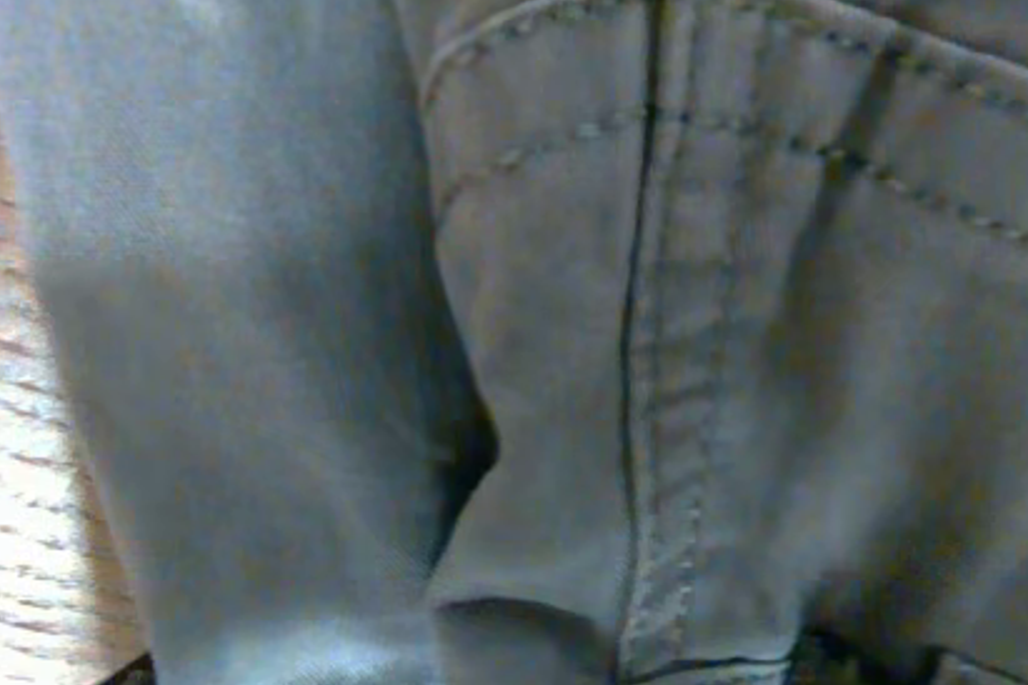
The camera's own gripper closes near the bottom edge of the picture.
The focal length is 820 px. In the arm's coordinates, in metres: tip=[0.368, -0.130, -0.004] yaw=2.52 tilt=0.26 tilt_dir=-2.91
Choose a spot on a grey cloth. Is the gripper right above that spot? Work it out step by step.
Grey cloth: pixel (671, 303)
Spot straight below the gripper: (493, 678)
Gap right in the image ≈ 0.012 m
Gap up in the image ≈ 0.047 m
Image right, in the arm's axes = (cos(yaw), sin(yaw)) = (cos(2.52), sin(2.52)) = (-0.813, 0.582)
Image up, in the arm's axes = (-sin(yaw), cos(yaw)) = (-0.582, -0.813)
Move = gap right * image right + gap up * image up = 0.012 * (-0.813, 0.582) + 0.047 * (-0.582, -0.813) = (-0.037, -0.031) m
Goal = tip + move = (0.368, -0.130) + (-0.037, -0.031) = (0.331, -0.161) m
Distance to move = sqrt((-0.037)^2 + (-0.031)^2) = 0.048 m
Lined up (within 0.02 m)? 0.048 >= 0.02, so no
